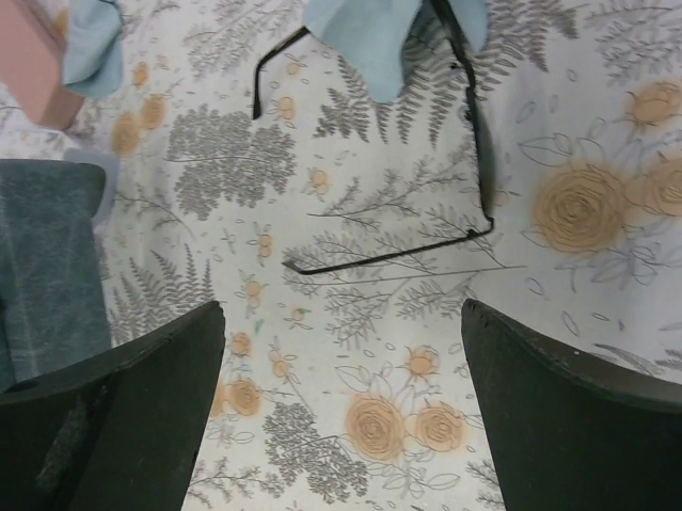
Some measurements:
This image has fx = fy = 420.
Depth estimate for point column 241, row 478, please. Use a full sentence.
The distance from the camera to point column 241, row 478 is 31.3cm.

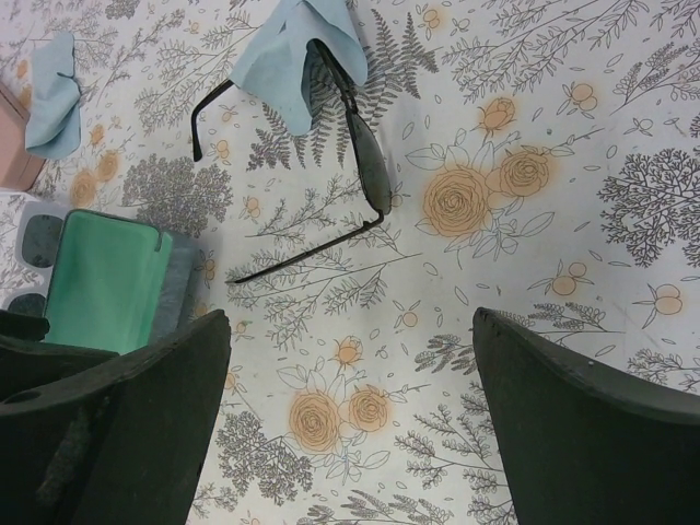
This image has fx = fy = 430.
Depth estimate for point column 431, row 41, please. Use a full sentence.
The distance from the camera to point column 431, row 41 is 27.4cm.

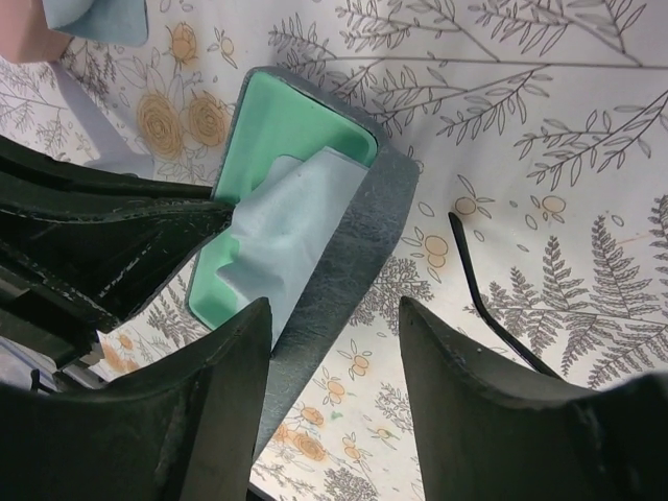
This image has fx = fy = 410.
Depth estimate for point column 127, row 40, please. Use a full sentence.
The distance from the camera to point column 127, row 40 is 22.7cm.

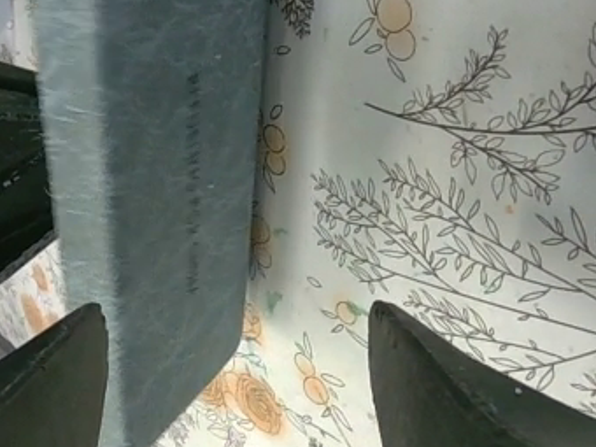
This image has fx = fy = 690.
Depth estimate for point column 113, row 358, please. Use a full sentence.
The distance from the camera to point column 113, row 358 is 17.2cm.

